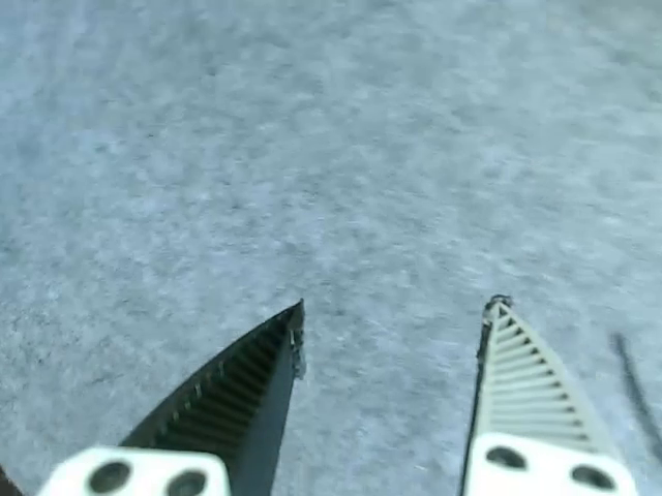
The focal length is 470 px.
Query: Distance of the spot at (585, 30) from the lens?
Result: 16.0cm
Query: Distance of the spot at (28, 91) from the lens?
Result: 20.8cm
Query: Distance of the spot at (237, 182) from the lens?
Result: 19.1cm
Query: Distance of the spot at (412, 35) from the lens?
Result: 17.2cm
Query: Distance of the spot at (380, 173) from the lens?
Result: 17.9cm
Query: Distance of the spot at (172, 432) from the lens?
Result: 8.4cm
